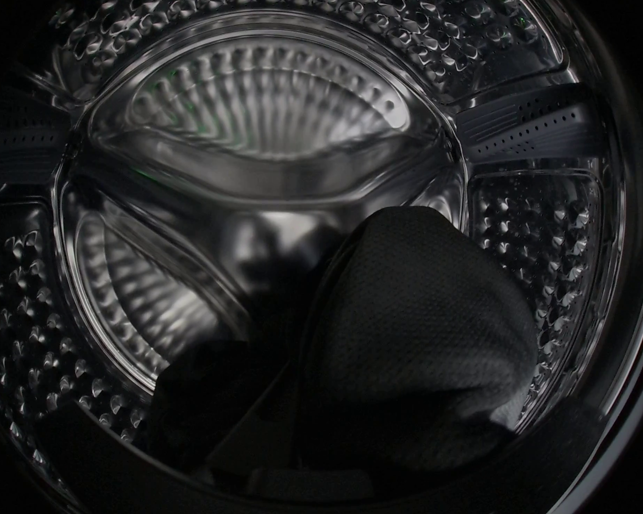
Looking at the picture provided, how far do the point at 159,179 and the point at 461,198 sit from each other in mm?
330

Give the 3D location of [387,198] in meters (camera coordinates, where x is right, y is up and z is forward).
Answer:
(0.056, 0.050, 0.144)

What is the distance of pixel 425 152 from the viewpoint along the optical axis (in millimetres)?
177

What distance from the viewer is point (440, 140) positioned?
0.185m

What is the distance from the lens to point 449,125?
172 mm

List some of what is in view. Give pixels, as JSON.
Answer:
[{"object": "dark garment", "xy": [415, 341]}, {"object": "drum", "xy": [262, 97]}]

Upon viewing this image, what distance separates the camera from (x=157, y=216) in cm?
9.5

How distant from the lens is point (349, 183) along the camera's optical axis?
0.130 metres

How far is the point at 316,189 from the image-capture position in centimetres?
12.1

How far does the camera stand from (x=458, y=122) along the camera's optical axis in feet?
0.520

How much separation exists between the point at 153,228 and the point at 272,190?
0.090 m

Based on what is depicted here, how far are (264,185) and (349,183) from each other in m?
0.062

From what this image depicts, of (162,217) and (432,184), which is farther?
(432,184)

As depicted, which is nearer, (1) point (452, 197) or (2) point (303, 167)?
(2) point (303, 167)

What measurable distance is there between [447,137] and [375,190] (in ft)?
0.551

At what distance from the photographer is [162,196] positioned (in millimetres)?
95

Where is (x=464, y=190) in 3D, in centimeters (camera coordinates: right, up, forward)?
(20.4, 9.6, 20.8)
